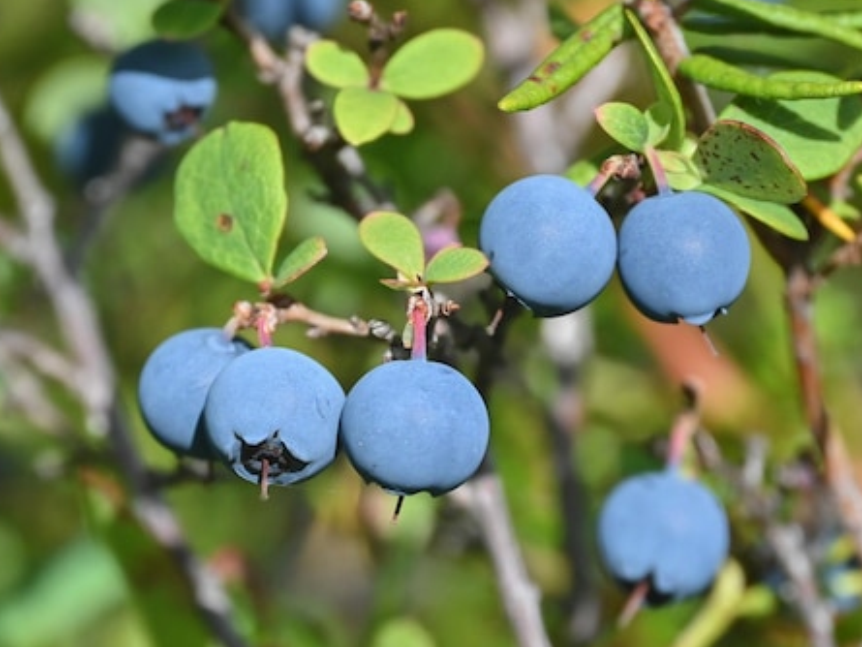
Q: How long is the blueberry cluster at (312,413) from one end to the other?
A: 2.1 cm
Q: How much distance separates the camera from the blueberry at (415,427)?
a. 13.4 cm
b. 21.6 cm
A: a. 13.4 cm
